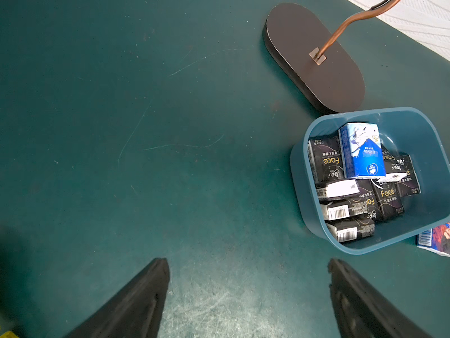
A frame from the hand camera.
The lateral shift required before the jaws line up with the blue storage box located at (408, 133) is 26.1 centimeters right.
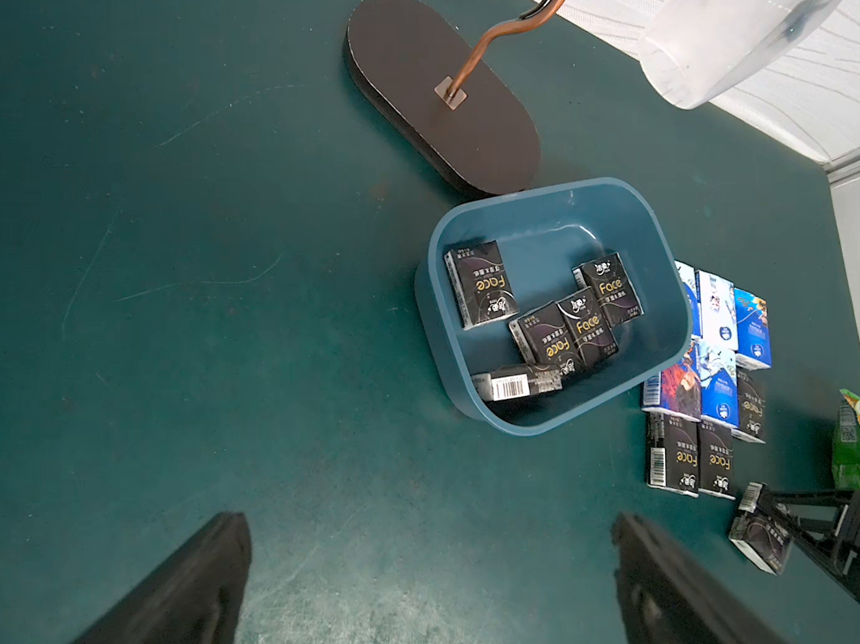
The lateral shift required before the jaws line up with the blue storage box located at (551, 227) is 11.6 centimeters right.
